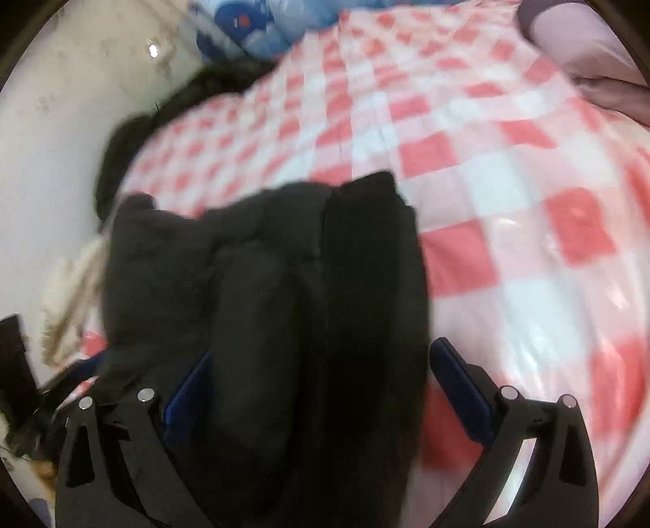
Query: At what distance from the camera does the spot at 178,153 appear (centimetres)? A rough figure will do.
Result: 60
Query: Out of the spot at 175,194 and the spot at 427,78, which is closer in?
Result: spot at 427,78
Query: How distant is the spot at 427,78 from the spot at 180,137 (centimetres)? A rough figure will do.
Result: 71
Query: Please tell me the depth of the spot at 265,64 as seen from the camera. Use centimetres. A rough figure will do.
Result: 65
